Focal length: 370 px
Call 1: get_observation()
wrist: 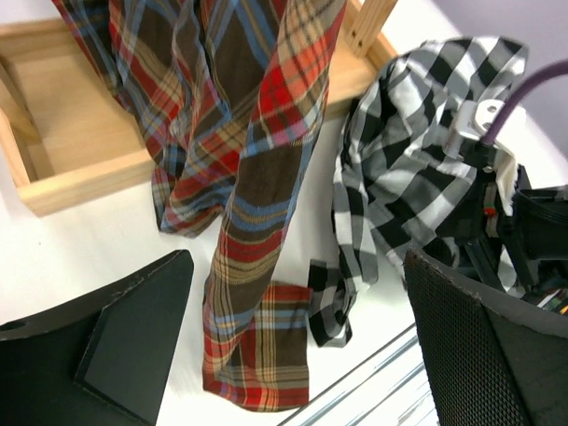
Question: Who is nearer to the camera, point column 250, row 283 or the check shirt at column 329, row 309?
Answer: That's point column 250, row 283.

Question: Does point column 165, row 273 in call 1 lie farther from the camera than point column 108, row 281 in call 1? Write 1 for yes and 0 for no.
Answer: 0

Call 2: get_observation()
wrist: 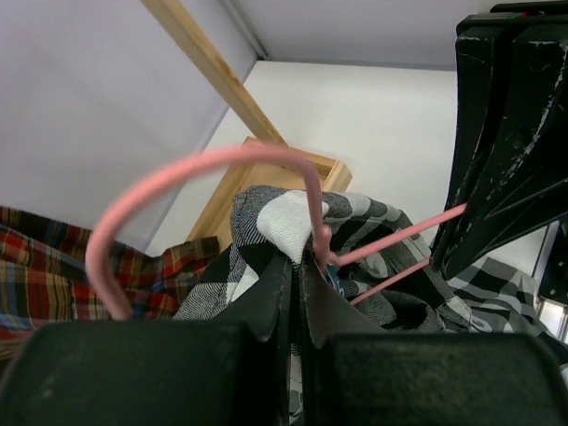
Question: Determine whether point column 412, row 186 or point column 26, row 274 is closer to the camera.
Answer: It's point column 26, row 274.

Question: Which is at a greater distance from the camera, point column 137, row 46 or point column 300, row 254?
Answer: Point column 137, row 46, by depth.

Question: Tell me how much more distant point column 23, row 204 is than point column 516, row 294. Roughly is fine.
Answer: Close to 0.19 metres.

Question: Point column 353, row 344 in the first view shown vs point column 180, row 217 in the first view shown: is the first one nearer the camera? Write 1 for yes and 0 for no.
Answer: 0

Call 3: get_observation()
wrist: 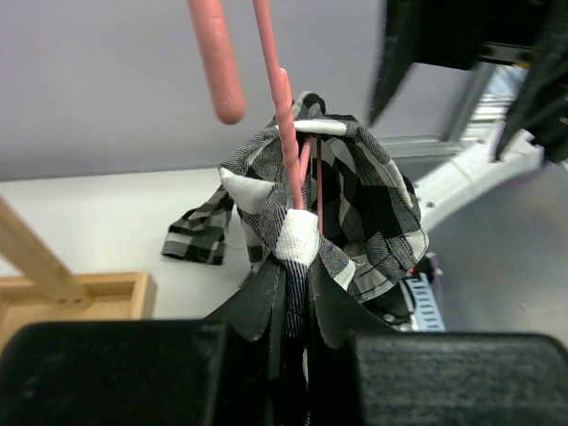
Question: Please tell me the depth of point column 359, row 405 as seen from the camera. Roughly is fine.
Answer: Around 0.03 metres.

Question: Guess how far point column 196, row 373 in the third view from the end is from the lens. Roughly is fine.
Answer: Somewhere near 0.39 metres.

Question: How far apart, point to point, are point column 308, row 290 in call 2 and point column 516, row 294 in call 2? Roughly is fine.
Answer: Roughly 0.47 metres.

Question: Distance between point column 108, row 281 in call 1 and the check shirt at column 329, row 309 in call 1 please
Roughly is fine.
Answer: About 0.25 metres apart.

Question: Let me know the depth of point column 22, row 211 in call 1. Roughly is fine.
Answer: 0.42 metres.

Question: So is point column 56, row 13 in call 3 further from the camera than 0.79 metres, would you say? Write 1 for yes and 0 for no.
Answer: 0

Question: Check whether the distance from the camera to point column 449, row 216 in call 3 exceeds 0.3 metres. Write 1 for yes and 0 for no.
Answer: 1

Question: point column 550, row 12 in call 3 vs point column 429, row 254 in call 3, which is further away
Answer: Point column 429, row 254 in call 3 is further.

